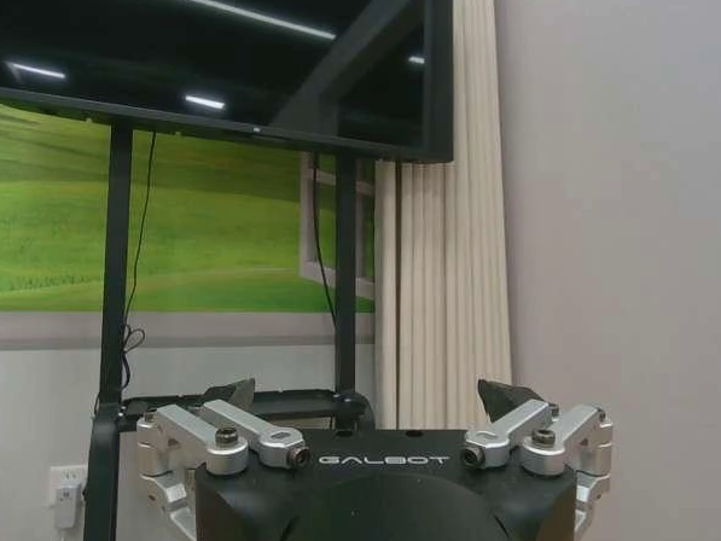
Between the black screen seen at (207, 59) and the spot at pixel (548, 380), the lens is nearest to the black screen seen at (207, 59).
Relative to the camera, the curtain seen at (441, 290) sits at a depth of 1212 millimeters.
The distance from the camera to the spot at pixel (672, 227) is 918 millimeters.
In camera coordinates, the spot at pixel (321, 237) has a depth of 1251 millimeters.
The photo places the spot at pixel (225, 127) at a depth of 946 millimeters.
